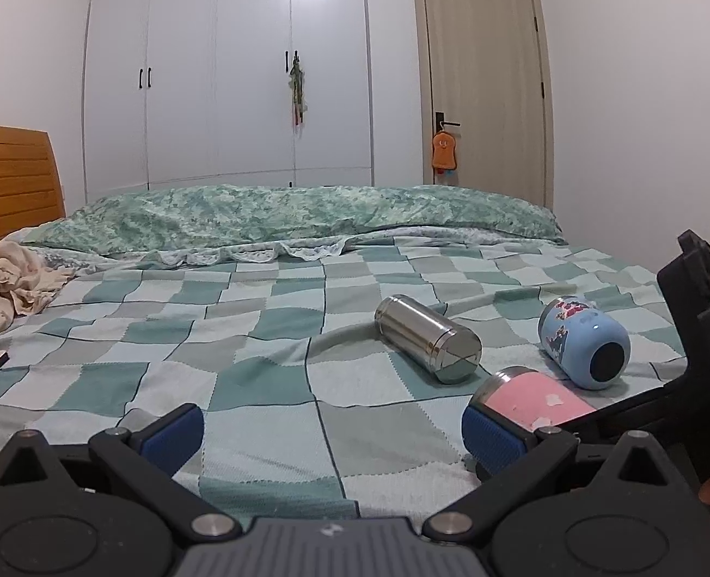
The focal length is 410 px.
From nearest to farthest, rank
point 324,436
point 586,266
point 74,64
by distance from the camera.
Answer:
point 324,436, point 586,266, point 74,64

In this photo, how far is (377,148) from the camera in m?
2.193

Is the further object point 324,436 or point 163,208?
point 163,208

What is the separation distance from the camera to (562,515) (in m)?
0.057

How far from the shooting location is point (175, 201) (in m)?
1.153

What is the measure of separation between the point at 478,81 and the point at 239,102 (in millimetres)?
1402

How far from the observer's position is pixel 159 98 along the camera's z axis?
1.931m

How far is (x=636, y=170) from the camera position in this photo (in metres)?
1.665

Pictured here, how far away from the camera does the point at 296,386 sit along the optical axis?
1.293 ft

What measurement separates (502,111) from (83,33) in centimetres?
262.6

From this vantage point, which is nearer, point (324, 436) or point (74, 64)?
point (324, 436)

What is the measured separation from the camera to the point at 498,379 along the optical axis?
0.272 metres

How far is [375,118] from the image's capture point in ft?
7.043

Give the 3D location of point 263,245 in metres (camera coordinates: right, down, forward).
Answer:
(-0.232, -0.111, 1.016)

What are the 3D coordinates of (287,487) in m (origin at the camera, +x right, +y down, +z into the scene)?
(-0.045, 0.135, 0.251)

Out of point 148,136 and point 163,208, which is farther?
point 148,136

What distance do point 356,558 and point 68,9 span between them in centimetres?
267.3

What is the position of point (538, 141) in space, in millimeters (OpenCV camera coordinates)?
(1188, -951, 2312)

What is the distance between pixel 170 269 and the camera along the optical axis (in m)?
0.889

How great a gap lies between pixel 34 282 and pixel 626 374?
3.664 ft

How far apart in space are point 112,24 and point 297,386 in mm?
2564

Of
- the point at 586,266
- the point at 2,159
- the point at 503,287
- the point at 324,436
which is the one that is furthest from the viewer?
the point at 2,159

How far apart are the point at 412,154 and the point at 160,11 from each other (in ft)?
5.726
